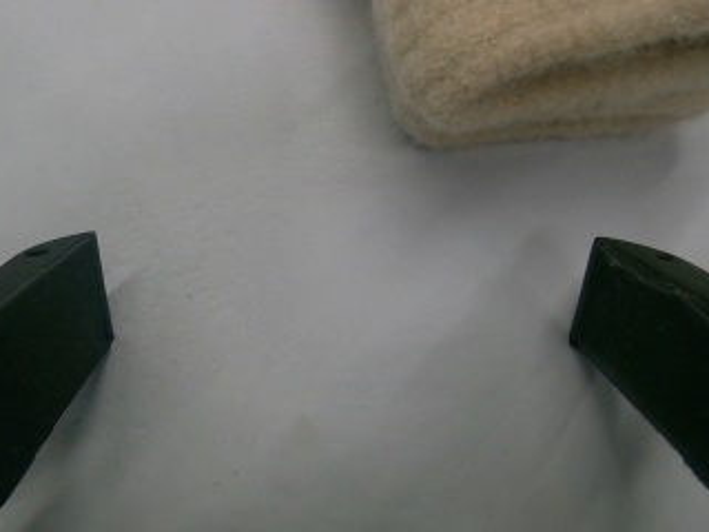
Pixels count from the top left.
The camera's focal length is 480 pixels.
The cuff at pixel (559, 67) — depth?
~92 mm
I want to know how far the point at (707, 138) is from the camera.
~130 mm
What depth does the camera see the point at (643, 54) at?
~93 mm
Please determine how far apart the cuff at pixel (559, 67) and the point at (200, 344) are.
~86 mm
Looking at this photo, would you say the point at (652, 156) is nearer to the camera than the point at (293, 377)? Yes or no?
no
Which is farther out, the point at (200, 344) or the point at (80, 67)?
the point at (80, 67)
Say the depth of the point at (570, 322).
~104 mm
